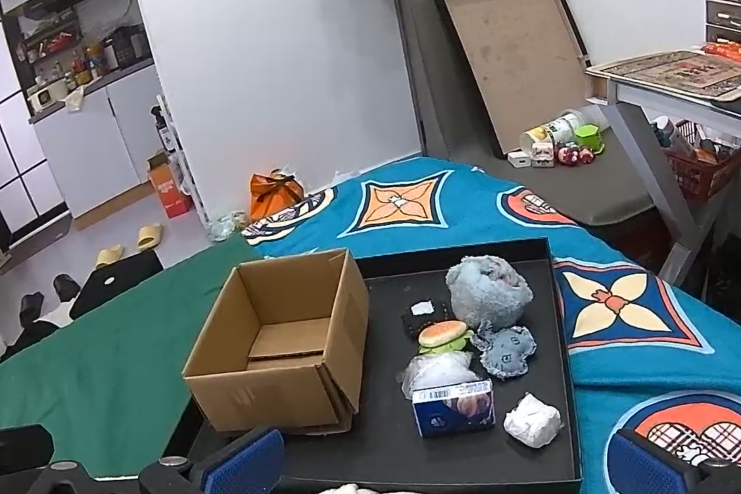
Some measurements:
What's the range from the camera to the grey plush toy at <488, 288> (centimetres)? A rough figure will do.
The depth is 52 cm.
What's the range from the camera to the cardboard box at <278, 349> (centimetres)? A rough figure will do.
The depth is 57 cm.
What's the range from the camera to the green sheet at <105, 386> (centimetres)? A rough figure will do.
The depth is 60 cm.
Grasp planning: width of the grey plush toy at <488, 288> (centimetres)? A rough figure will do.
Roughly 9 cm.
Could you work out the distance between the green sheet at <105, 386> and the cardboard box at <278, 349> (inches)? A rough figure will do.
12 in or so.
